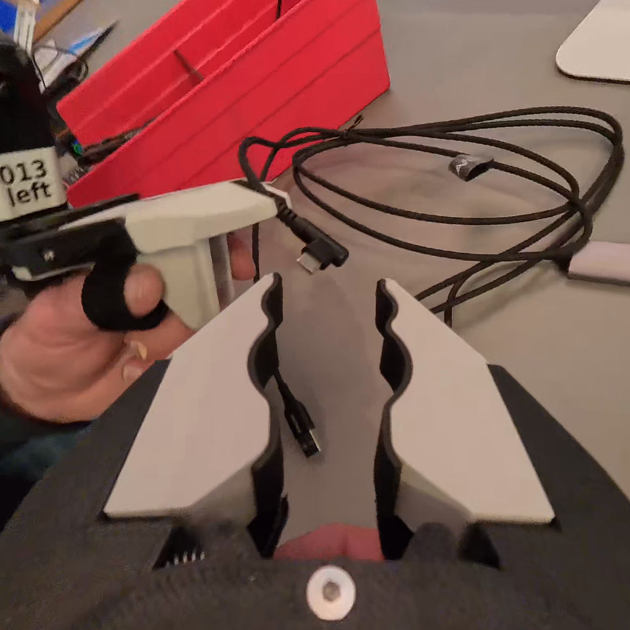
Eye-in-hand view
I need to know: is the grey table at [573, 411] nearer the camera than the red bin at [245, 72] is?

yes

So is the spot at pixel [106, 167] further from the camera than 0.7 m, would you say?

no

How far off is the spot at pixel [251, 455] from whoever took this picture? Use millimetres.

71 mm or so.

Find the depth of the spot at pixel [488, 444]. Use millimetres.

Close to 72 mm.

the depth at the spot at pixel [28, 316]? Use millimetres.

The camera is 203 mm from the spot at pixel [28, 316].

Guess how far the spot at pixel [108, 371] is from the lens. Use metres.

Roughly 0.229 m from the viewpoint.

